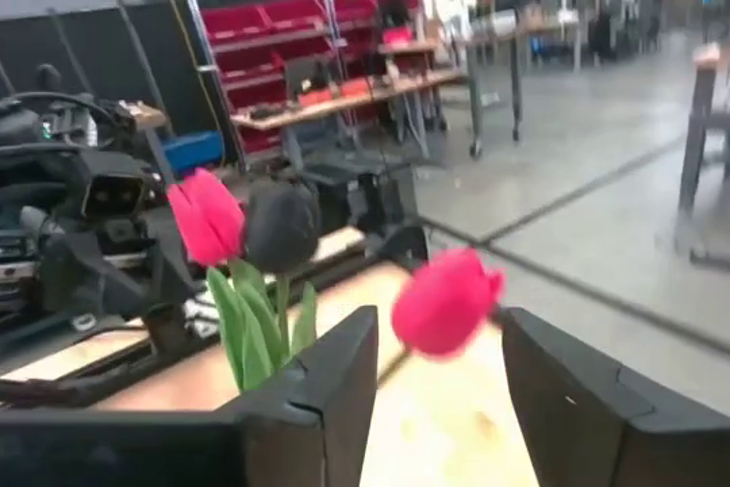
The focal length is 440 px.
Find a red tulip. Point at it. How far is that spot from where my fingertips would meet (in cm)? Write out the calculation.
Where the fingertips would meet: pixel (444, 321), depth ≈ 10.9 cm
Red tulip: pixel (206, 209), depth ≈ 21.1 cm
Forward = object depth - fingertip depth = 21.1 - 10.9 = 10.2 cm
Right of the fingertips ≈ -10.5 cm
Down from the fingertips ≈ -3.6 cm
Total distance = √(forward² + right² + down²) = √(10.2² + (-10.5)² + (-3.6)²) = 15.1 cm
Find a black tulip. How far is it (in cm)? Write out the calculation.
Pixel: (281, 225)
Edges: (281, 181), (281, 273)
Size in the image = 273 - 181 = 92 px
Actual size ≈ 4.1 cm
Distance = focal length · actual size / size in the image = 440 · 4.1 / 92 = 19.6 cm
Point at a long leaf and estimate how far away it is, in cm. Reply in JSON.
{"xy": [225, 295], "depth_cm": 23.8}
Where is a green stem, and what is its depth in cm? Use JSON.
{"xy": [281, 277], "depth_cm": 21.0}
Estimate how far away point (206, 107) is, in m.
4.109
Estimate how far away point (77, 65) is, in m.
3.600
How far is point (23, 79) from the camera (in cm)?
345.8
